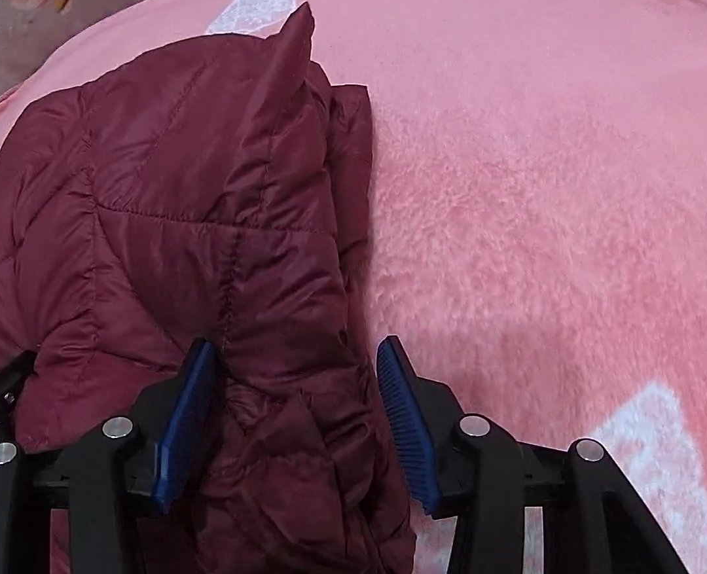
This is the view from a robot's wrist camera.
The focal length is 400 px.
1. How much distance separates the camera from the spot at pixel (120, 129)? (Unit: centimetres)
approximately 14.6 cm
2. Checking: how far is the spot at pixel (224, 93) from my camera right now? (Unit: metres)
approximately 0.139 m
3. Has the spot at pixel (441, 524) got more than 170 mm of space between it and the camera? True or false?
false
